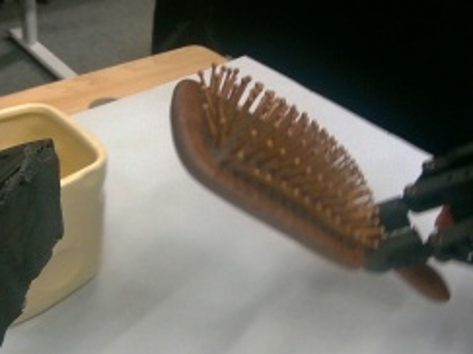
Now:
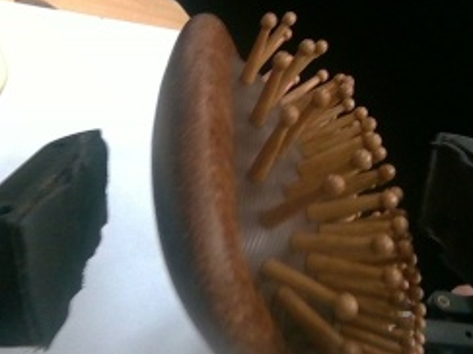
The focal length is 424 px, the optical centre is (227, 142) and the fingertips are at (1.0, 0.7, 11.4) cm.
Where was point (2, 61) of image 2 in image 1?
[100, 144]
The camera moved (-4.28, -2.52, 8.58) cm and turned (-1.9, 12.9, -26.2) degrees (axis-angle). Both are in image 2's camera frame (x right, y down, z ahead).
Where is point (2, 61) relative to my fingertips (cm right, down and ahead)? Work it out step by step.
Same point in image 1: (100, 144)
Lens distortion: small
Corrected for the turn = (100, 144) rotated by (1.9, -12.9, 26.2) degrees = (7, 45)
Shift in y = 45 - 61 = -16 px
Pixels from centre = 45 - 142 = -97 px
Depth = (focal length * move down - pixels from centre * move ahead) / shift = (424 * (-2.52) - (-97) * 8.58) / (-16) = (-1068.48 - (-832.26)) / (-16) = -236.22 / (-16) = 14.8 cm
Right of the camera = (x - centre x) * depth / focal length = (2 - 227) * 14.8 / 424 = -7.9 cm
Down from the camera = (y - centre y) * depth / focal length = (61 - 142) * 14.8 / 424 = -2.8 cm
From the fingertips = (right, down, depth) - fingertips = (-7.9, -2.8, 14.8) - (1.0, 0.7, 11.4) = (-8.9, -3.5, 3.4) cm
Between the fingers? no
